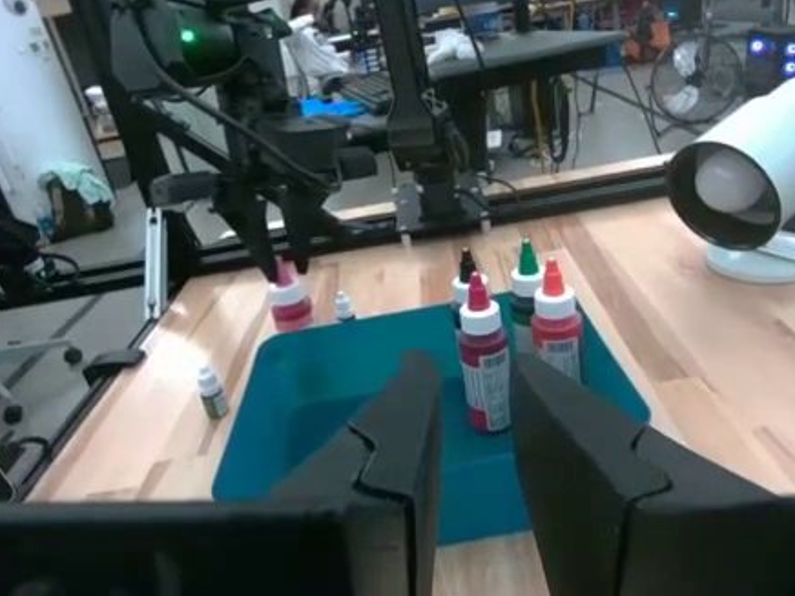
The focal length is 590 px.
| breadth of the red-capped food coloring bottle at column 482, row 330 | 32 mm. |
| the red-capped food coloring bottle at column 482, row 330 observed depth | 398 mm. |
